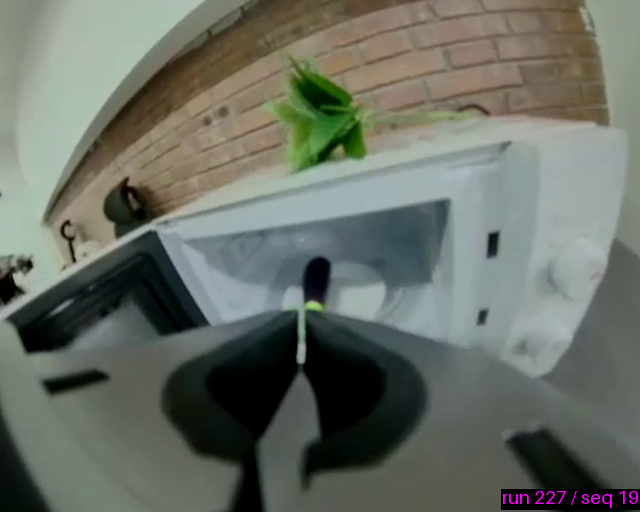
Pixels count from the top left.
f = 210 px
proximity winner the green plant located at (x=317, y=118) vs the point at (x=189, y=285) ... The green plant located at (x=317, y=118)
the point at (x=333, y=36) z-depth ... 0.32 metres
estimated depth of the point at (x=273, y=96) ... 0.43 metres
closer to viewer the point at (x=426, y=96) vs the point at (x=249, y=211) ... The point at (x=249, y=211)
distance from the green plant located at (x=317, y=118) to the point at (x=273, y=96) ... 0.39 metres
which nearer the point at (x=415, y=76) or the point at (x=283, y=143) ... The point at (x=415, y=76)
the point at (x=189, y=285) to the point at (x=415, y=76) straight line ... 0.57 metres
